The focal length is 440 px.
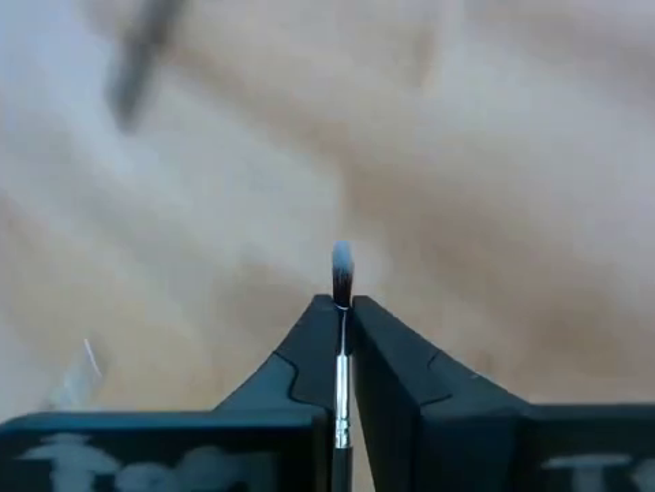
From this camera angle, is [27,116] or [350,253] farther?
[27,116]

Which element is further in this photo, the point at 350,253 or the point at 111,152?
the point at 111,152

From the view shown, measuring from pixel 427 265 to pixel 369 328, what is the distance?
7.4cm

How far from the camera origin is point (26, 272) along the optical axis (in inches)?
7.82

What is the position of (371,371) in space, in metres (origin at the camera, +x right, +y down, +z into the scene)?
(0.008, 0.023, 0.083)

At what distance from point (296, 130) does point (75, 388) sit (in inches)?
5.79

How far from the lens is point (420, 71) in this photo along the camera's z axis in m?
0.158

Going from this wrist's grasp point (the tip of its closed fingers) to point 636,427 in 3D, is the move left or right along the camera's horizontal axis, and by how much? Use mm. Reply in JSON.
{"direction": "right", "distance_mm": 19}

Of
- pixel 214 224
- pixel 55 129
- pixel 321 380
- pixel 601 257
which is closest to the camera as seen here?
pixel 321 380

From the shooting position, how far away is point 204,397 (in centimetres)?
17.5

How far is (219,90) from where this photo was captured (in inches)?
6.98

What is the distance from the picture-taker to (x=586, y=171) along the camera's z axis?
144 millimetres

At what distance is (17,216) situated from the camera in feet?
0.659

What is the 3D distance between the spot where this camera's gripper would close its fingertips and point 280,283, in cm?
6.3

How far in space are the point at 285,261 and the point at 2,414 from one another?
158 mm

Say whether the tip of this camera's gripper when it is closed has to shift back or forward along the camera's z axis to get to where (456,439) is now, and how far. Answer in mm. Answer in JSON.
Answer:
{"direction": "back", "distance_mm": 58}

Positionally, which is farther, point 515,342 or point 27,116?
point 27,116

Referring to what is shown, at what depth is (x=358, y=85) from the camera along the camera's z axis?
16.3 cm

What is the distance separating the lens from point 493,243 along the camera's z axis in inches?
5.91

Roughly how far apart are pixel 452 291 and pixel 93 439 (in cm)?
13.4

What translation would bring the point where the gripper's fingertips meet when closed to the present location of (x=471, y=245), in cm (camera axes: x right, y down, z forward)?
(4.3, -1.8, 4.2)

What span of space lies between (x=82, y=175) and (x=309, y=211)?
0.107 meters

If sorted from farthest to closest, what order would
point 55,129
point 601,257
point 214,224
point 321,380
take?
point 55,129
point 214,224
point 601,257
point 321,380

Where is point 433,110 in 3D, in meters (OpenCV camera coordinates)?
(0.037, -0.048, 0.156)

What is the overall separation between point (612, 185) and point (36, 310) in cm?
23.5

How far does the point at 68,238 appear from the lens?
193 millimetres

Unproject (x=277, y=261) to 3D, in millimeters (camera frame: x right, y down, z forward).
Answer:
(-19, 6, 169)
